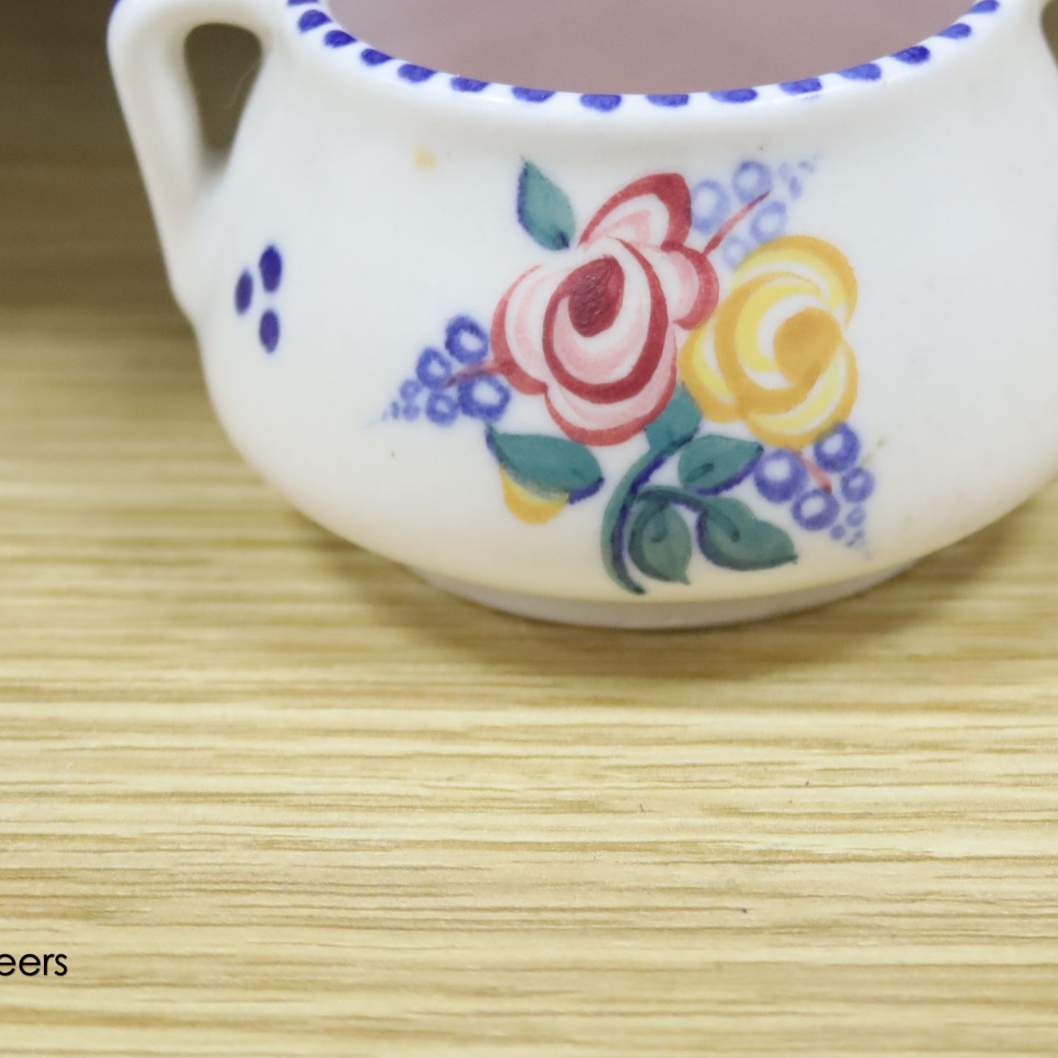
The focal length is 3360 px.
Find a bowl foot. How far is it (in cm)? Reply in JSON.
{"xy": [656, 611], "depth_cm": 32.5}
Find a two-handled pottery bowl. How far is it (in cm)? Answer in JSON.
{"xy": [658, 218], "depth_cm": 30.4}
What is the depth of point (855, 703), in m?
0.320
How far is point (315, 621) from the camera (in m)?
0.334
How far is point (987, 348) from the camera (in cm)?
31.3
